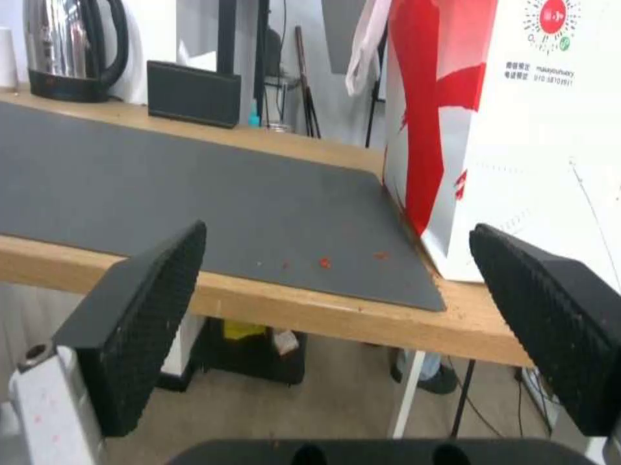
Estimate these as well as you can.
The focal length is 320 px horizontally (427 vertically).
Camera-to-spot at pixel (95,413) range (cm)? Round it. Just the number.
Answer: 7
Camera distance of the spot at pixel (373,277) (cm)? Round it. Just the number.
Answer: 30
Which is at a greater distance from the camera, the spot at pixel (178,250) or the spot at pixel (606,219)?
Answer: spot at pixel (606,219)
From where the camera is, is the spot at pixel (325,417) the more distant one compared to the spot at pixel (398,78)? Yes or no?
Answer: yes
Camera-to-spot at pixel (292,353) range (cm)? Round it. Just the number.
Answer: 145
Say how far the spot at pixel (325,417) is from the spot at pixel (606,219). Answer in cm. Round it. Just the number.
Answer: 118
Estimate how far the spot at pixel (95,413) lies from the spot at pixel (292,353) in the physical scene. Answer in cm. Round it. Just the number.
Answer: 144
